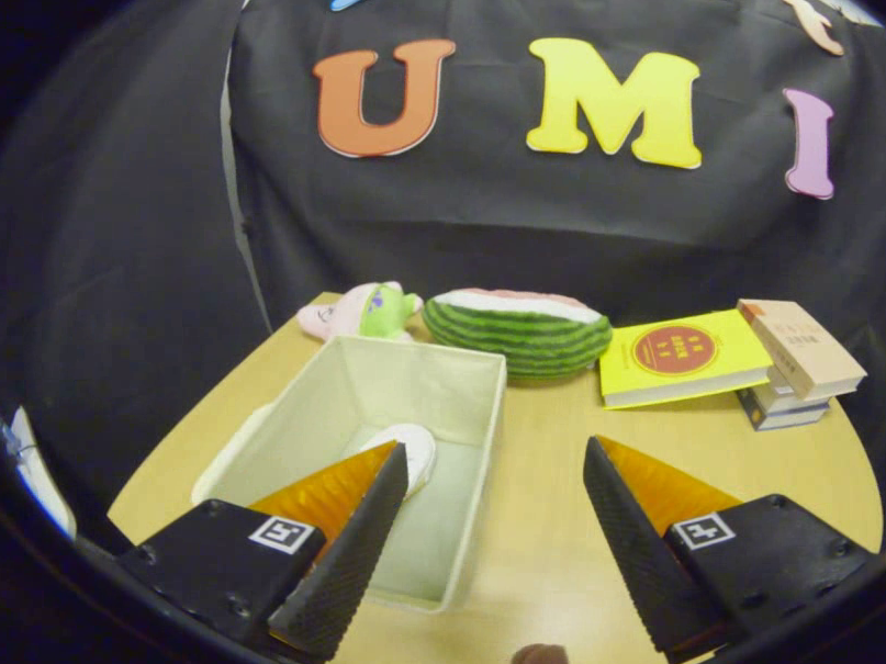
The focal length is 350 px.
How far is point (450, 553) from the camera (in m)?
0.257
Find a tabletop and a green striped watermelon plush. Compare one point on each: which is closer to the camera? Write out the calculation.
Tabletop: pixel (547, 520), depth ≈ 31.5 cm
Green striped watermelon plush: pixel (519, 334), depth ≈ 48.0 cm
Depths: 31.5 < 48.0
Answer: tabletop
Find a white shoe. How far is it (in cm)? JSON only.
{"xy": [415, 446], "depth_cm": 35.9}
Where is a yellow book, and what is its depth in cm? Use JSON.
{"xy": [681, 356], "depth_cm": 48.8}
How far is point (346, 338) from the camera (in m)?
0.347
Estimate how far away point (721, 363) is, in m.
0.436
